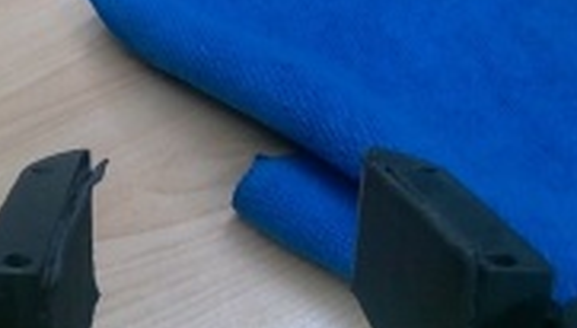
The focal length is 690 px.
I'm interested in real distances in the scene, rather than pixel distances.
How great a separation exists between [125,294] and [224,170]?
0.05 meters

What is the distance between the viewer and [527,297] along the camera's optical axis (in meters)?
0.08

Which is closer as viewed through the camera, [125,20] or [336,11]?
[125,20]

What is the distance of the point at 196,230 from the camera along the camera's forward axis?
0.651ft

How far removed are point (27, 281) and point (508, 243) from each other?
0.05 metres

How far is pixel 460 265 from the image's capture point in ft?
0.26

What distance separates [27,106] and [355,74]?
0.11 meters

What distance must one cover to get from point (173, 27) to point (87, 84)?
0.121 ft

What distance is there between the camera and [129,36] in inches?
8.59

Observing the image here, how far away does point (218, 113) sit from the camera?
0.22 metres

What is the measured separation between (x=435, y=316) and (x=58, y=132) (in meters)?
0.16

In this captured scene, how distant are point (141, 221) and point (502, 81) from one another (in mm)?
127

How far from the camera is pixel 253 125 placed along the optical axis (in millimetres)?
223

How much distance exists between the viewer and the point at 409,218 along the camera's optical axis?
9.1 centimetres

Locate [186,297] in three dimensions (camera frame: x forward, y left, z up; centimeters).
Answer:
(18.6, 2.8, -3.6)

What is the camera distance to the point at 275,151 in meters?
0.22

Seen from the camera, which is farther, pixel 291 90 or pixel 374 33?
pixel 374 33

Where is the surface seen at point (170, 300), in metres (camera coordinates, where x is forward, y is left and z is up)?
(0.185, 0.032, -0.037)

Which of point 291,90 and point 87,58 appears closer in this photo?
point 291,90

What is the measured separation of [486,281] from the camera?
7.6 cm

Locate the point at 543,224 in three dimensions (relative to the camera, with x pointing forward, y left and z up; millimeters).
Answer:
(206, -68, -17)
